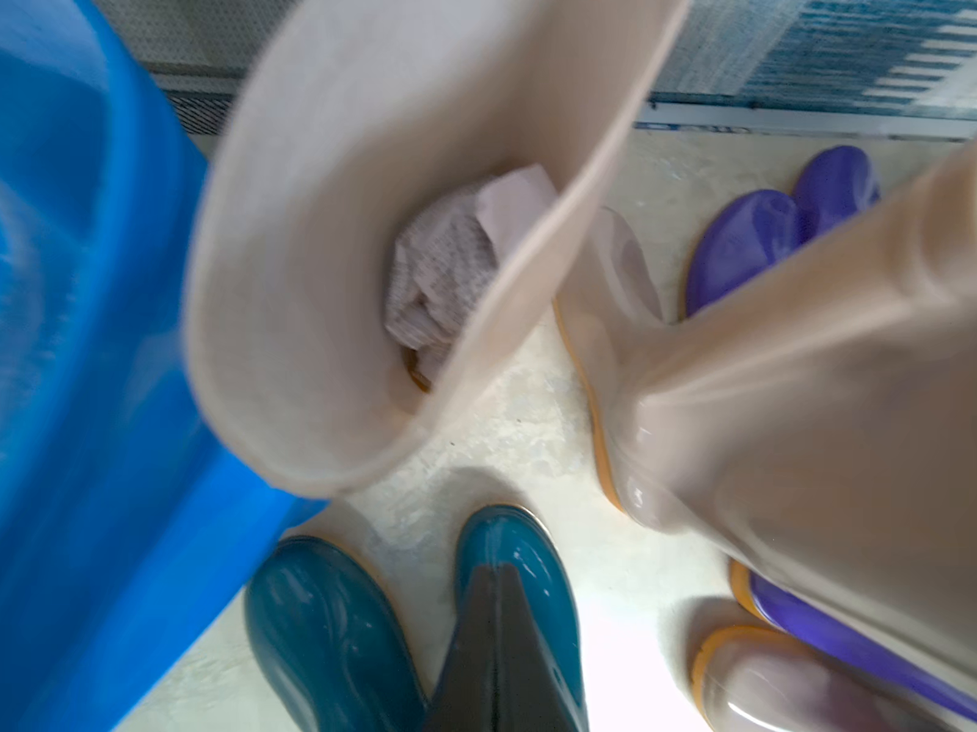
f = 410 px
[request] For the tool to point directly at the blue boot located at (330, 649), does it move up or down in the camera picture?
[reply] down
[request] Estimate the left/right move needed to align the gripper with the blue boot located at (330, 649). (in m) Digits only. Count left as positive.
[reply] 0.105
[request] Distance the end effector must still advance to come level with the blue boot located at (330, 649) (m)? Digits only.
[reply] 0.087
